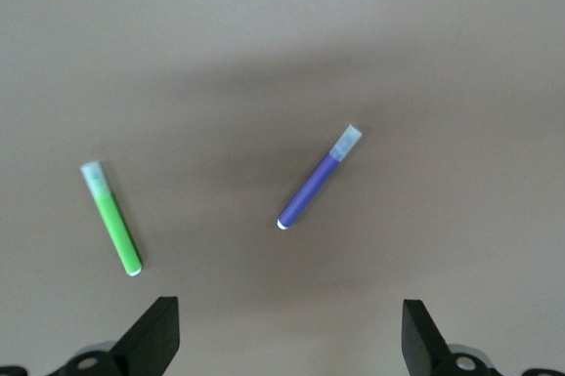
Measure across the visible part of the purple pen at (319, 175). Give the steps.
True span ≈ 13.1 cm
Opposite edges: (279, 226), (356, 129)
Apparent span = √((356 - 279)² + (226 - 129)²) = 124 px
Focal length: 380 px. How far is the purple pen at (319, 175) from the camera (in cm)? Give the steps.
Distance = focal length × true span / apparent span = 380 × 13.1 / 124 = 40.1 cm
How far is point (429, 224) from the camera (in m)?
0.424
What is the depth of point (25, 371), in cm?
10.0
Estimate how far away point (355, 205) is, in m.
0.407
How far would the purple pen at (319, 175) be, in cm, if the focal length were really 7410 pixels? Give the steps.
Distance = focal length × true span / apparent span = 7410 × 13.1 / 124 = 782.8 cm
